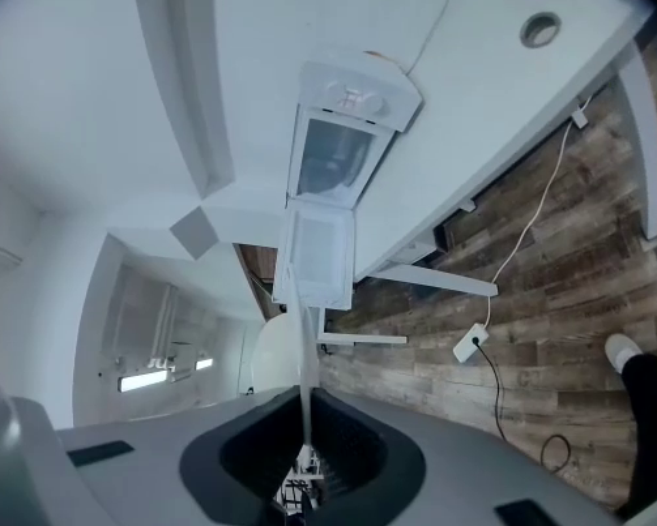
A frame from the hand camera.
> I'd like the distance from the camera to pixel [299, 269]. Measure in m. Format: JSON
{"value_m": 0.608}
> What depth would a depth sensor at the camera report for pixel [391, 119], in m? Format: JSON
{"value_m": 0.384}
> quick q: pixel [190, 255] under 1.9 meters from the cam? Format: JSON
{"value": true}
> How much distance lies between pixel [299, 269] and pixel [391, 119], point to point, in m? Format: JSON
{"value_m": 0.465}
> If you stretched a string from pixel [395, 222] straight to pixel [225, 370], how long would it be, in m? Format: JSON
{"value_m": 5.239}
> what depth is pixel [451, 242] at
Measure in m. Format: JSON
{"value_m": 1.149}
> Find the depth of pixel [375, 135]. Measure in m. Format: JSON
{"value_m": 0.455}
